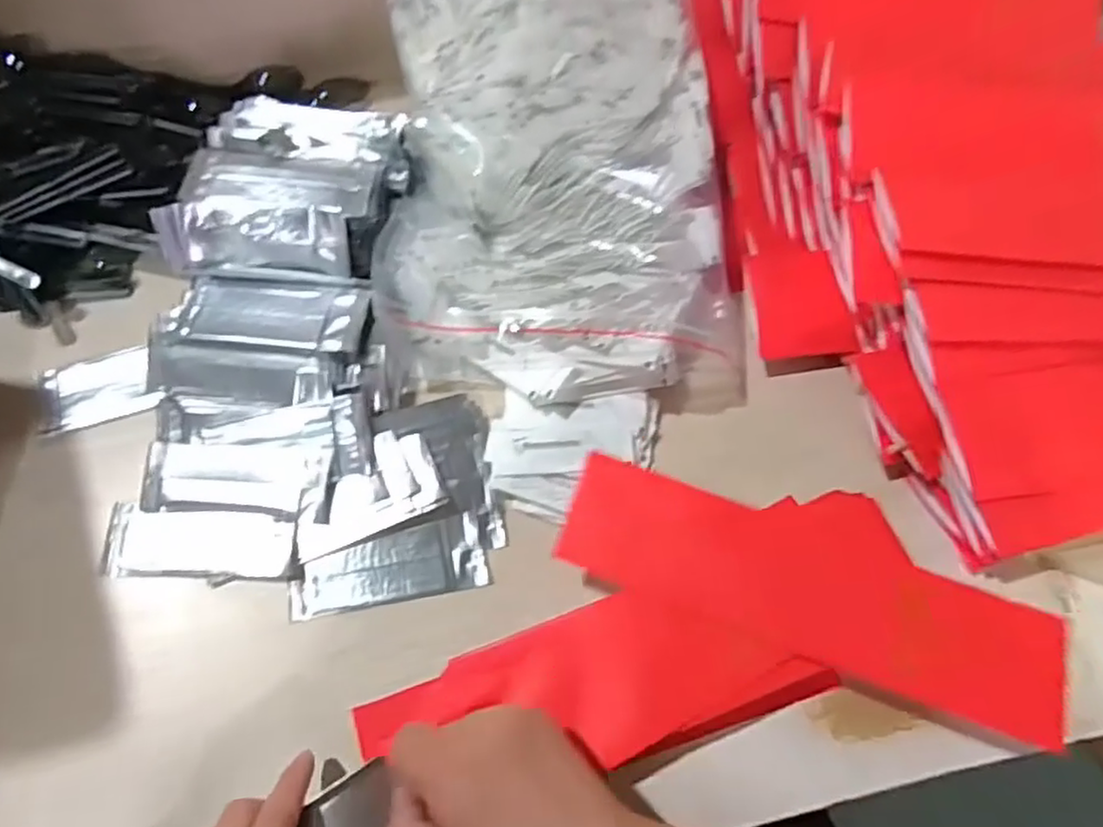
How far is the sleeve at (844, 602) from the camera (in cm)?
39.4
